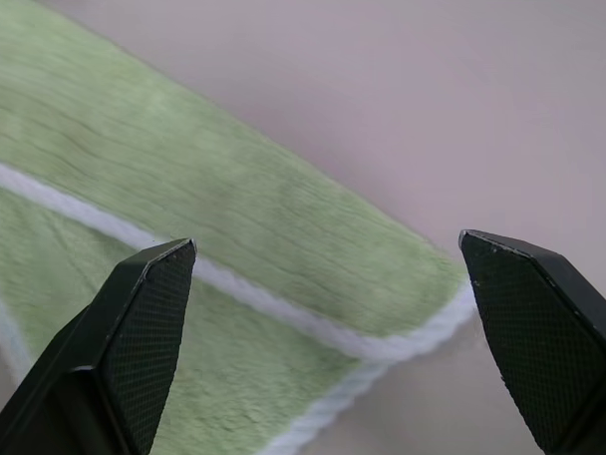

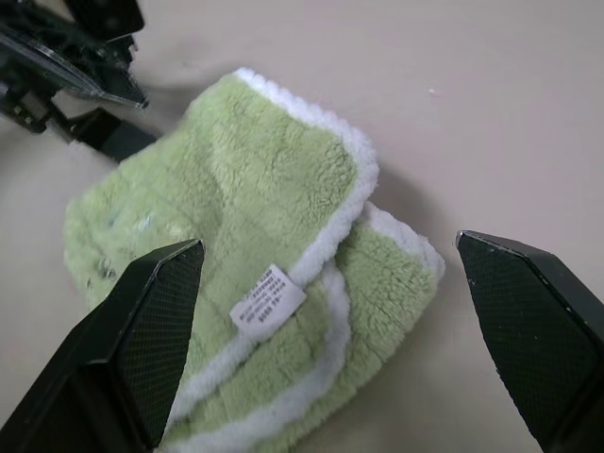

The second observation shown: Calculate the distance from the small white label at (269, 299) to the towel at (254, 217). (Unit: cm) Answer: 4.0 cm.
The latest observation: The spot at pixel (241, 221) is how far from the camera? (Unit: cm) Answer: 16.9 cm.
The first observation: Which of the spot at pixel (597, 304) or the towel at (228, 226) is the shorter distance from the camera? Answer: The spot at pixel (597, 304).
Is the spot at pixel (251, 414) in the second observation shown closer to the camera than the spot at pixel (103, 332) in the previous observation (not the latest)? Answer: Nope.
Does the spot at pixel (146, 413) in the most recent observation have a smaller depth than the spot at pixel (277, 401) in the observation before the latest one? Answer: Yep.
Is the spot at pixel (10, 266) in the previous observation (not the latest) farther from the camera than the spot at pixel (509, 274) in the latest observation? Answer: Yep.
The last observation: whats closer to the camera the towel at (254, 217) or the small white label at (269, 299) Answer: The small white label.
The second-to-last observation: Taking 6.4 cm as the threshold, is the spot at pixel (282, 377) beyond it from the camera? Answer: Yep.
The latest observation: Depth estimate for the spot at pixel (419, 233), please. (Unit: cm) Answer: 16.7 cm.
